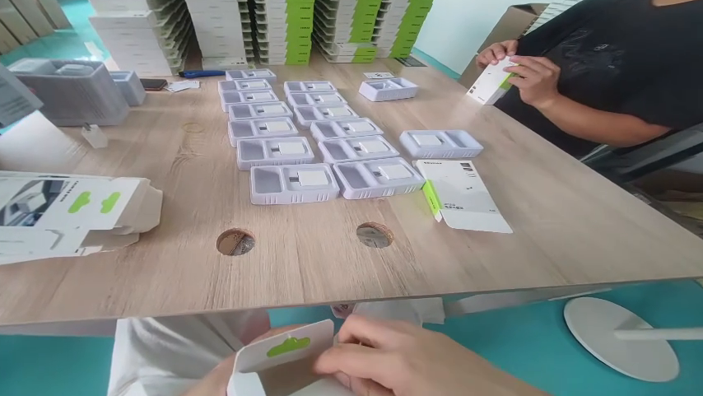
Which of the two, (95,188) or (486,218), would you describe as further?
(486,218)

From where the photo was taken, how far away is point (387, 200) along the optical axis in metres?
0.46

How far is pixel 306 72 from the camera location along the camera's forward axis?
79.5 cm

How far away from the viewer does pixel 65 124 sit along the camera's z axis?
413 millimetres

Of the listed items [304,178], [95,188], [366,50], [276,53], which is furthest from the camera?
[366,50]

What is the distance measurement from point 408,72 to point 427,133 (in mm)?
558

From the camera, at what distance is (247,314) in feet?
1.74

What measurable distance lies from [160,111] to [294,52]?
0.54m

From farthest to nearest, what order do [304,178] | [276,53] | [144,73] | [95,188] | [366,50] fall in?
[366,50] > [276,53] > [144,73] > [304,178] > [95,188]

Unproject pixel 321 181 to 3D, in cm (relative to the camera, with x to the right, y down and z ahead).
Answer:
(-5.0, -3.8, 42.3)

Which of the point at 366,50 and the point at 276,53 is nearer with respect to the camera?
the point at 276,53

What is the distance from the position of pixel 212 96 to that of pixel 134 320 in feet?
2.25

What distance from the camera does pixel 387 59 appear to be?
1.02 meters

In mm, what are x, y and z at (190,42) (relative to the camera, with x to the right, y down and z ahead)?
(-605, -792, 809)

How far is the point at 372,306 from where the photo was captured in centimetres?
59.8

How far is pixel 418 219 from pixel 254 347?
32.4 centimetres

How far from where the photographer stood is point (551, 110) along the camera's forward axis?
759 mm

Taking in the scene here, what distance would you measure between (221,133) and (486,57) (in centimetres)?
75.6

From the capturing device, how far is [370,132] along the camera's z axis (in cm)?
56.4

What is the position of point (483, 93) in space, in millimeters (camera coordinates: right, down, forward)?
(362, -397, 801)

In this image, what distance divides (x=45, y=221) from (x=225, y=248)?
20.2 centimetres

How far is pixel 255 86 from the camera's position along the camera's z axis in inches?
25.13

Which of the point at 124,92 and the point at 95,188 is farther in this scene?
the point at 124,92
